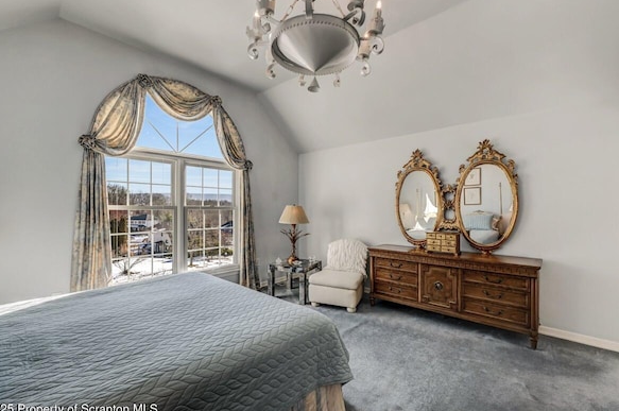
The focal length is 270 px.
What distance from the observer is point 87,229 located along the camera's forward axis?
2.70m

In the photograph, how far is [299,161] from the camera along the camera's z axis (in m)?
5.03

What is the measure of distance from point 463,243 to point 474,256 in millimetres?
355

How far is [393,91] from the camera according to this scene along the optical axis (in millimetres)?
3321

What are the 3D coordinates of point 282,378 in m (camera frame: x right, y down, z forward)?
(-0.13, 0.84, 1.32)

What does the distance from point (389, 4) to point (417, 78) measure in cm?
100

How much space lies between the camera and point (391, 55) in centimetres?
296

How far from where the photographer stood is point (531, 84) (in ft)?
8.67

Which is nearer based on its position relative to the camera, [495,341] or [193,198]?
[495,341]

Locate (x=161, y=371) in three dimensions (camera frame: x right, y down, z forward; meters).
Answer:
(-0.57, 0.64, 1.06)

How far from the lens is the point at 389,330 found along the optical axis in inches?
113

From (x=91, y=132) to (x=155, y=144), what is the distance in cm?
66

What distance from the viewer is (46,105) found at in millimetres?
2537

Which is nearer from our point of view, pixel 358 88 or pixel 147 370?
pixel 147 370

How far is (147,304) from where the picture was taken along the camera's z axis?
1777 millimetres

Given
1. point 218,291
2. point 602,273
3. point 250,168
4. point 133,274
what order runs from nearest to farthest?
point 218,291, point 602,273, point 133,274, point 250,168

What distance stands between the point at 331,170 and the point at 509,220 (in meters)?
2.56

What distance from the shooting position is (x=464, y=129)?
3.26m

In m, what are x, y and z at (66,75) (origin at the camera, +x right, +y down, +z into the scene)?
(-2.35, -1.26, 2.64)

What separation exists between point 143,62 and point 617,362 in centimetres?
545

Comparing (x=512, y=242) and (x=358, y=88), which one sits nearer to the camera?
(x=512, y=242)

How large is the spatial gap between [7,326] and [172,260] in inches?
80.3

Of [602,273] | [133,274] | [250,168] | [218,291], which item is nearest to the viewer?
[218,291]
